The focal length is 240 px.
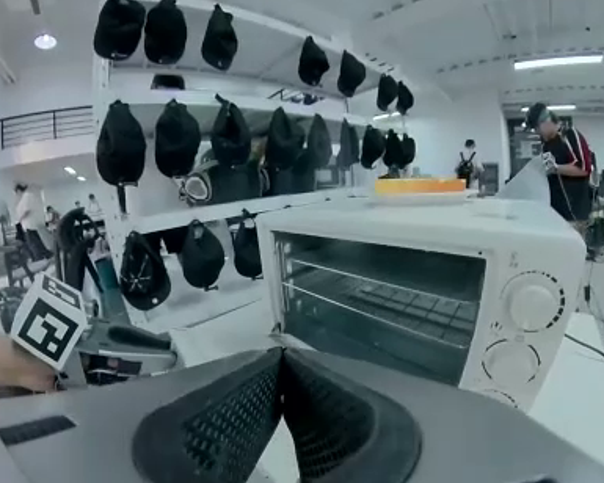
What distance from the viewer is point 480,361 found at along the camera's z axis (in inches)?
7.98

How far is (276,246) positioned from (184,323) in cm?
62.9

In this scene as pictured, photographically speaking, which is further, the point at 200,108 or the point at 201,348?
the point at 200,108

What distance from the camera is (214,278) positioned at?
2.744 feet

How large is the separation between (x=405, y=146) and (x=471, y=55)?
314.6cm

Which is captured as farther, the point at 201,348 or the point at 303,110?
the point at 303,110

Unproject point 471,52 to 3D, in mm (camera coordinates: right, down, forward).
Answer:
(2670, -2875, 2634)

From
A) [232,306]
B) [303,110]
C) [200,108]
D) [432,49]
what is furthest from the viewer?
[432,49]

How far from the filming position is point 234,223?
0.955 meters

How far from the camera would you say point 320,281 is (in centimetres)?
46.8

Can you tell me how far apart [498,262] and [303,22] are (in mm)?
2754

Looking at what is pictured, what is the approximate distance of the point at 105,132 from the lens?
524mm

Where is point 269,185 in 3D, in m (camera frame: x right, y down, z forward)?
(-0.170, -0.291, 1.206)

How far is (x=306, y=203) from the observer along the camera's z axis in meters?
1.142

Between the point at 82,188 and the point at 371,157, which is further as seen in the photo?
the point at 82,188

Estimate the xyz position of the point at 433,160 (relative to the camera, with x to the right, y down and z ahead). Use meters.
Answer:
(3.025, -1.819, 4.910)

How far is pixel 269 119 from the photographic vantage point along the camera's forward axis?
1.110m

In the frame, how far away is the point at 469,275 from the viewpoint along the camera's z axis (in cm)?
22.8

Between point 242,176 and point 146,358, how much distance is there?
0.920m

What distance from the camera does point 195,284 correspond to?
822 millimetres

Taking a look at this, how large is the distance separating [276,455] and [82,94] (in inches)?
298.74

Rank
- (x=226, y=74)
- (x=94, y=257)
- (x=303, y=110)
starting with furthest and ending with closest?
(x=94, y=257) > (x=226, y=74) > (x=303, y=110)

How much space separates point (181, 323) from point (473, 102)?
5997 millimetres
